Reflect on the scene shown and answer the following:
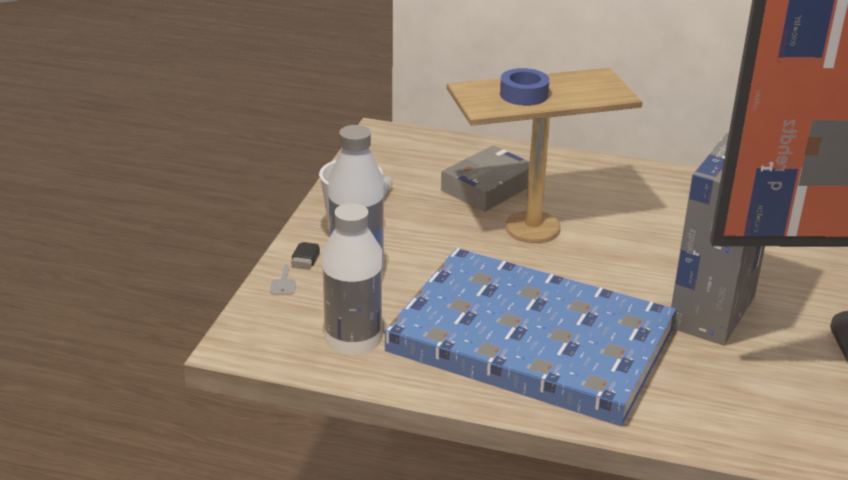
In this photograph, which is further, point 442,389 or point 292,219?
point 292,219

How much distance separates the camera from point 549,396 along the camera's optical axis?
3.490 feet

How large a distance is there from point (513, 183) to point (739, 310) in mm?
319

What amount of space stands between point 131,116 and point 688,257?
215.9 centimetres

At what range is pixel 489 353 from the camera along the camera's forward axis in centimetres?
108.7

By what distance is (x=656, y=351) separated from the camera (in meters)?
1.124

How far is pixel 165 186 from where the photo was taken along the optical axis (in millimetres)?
2717

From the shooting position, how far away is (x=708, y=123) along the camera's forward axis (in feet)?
5.236

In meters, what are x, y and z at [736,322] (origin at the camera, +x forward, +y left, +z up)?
(1.166, -0.306, -0.081)

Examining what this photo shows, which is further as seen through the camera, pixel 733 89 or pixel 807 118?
pixel 733 89

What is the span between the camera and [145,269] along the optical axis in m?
2.431

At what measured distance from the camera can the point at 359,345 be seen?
44.01 inches

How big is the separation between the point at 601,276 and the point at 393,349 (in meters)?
0.254

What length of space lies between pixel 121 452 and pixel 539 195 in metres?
1.014

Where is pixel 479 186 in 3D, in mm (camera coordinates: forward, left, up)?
(1342, -62, 60)

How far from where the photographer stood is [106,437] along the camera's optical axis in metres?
2.005

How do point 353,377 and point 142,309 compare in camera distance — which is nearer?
point 353,377
